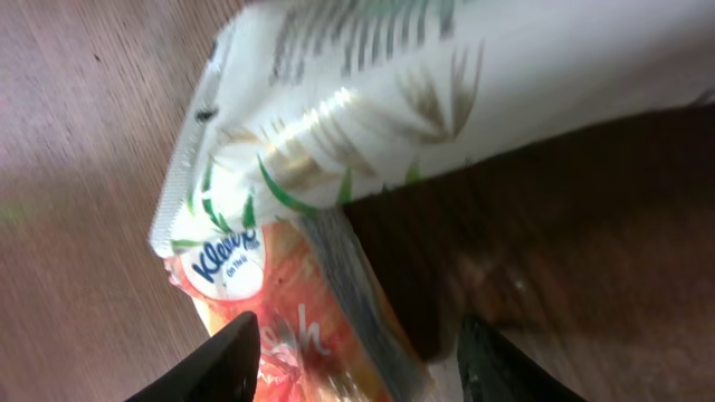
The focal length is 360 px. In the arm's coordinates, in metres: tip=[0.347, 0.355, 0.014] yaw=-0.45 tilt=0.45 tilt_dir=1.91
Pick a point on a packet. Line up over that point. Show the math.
Packet: at (363, 94)
Where the gripper would land: (353, 332)
Error right in the picture ≈ 0.012 m
Error up in the picture ≈ 0.055 m
Picture right, in the arm's axes = (cos(yaw), sin(yaw)) = (cos(-0.45), sin(-0.45)) = (0.900, -0.435)
Picture up, in the arm's axes = (-sin(yaw), cos(yaw)) = (0.435, 0.900)
Move = error right × picture right + error up × picture up = 0.012 × (0.900, -0.435) + 0.055 × (0.435, 0.900) = (0.035, 0.044) m
New position = tip + move = (0.347, 0.355) + (0.035, 0.044) = (0.382, 0.399) m
Length of the move = √(0.035² + 0.044²) = 0.056 m
Lined up to begin with (within 0.02 m)? 0.056 ≥ 0.02, so no
